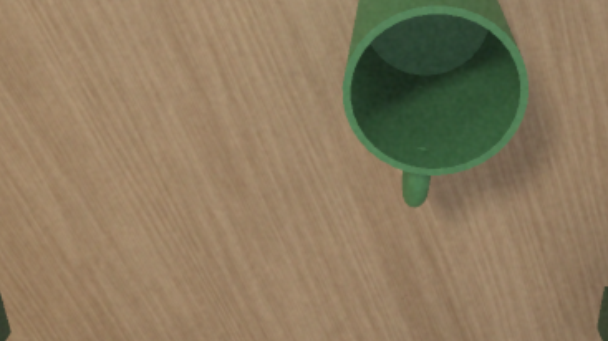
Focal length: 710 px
Q: how far is the mug located at [433, 67] away from the gripper tips
[mm] Use a full sentence.
A: From the end effector fingertips to the mug located at [433, 67] it is 257 mm.
Q: How far should I advance the hand so its fingertips are level with point [45, 260], in mm? Use a full sentence.
A: The forward offset of point [45, 260] from the gripper's fingertips along the approach axis is 262 mm.
Q: Do you need to move left to be aligned with point [403, 260]? (yes/no)
A: no
Q: How far away along the pointing direction is point [67, 30] from the gripper fingertips, in mm? Use a full sentence.
A: Ignoring sideways offset, point [67, 30] is ahead of the fingertips along the approach axis by 261 mm.
Q: If the end effector travels 100 mm straight along where it's pointed, does it stop short of point [403, 260]? (yes/no)
A: yes
Q: How much left-right adjustment before the fingers are lined up with point [45, 260], in mm? Use a full sentence.
A: The side offset from the fingertips to point [45, 260] works out to 183 mm to the left.
Q: Lateral offset direction of point [67, 30] relative to the TCP: left or right? Use a full sentence.
A: Relative to the end effector, point [67, 30] falls on the left.
